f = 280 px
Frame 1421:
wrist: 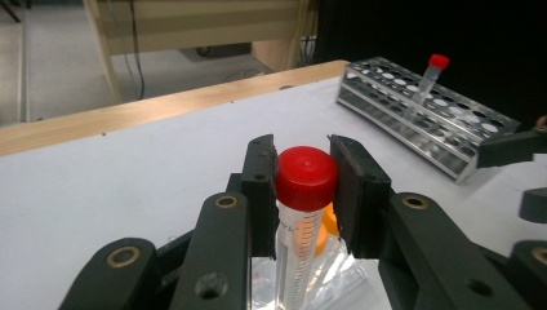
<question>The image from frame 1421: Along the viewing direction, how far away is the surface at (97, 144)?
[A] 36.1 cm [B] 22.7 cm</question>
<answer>A</answer>
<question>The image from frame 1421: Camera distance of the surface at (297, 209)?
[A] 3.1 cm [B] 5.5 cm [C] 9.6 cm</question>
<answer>C</answer>
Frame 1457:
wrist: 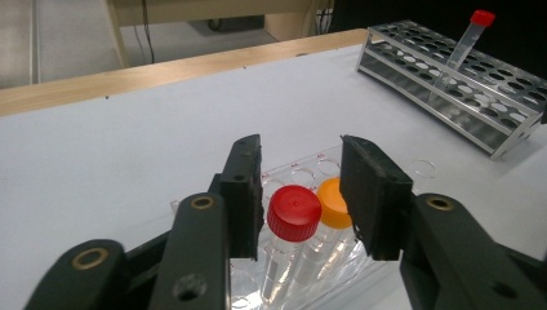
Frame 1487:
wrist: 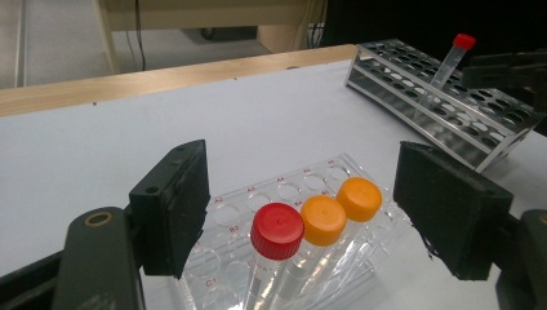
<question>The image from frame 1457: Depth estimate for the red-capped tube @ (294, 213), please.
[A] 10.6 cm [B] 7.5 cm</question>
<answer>A</answer>
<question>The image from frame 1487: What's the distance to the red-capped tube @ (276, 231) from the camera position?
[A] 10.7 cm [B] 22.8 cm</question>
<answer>A</answer>
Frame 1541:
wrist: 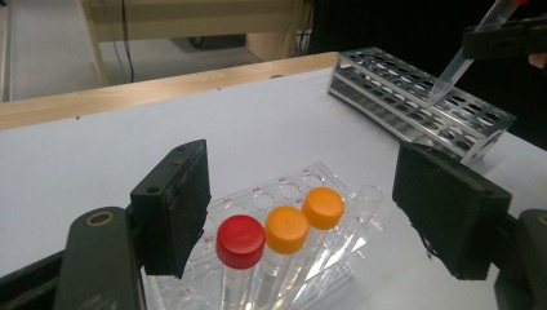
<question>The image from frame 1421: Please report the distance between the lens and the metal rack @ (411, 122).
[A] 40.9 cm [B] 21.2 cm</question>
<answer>A</answer>
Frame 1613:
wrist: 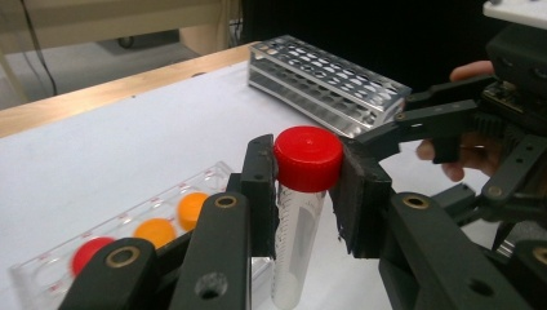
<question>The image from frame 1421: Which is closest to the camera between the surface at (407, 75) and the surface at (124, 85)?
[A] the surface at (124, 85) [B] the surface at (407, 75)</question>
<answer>B</answer>
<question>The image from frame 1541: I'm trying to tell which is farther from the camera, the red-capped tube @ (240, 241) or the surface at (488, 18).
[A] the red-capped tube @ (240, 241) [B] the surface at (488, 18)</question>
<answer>B</answer>
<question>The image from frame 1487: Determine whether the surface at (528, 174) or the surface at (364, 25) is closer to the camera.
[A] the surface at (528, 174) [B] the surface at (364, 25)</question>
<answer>A</answer>
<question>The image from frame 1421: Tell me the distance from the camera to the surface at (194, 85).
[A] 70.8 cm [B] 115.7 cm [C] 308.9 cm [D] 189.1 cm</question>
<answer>D</answer>
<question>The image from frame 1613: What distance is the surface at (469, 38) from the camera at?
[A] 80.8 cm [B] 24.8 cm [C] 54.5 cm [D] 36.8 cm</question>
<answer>A</answer>
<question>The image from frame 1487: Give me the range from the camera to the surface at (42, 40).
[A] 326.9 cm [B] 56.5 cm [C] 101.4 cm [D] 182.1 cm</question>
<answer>D</answer>
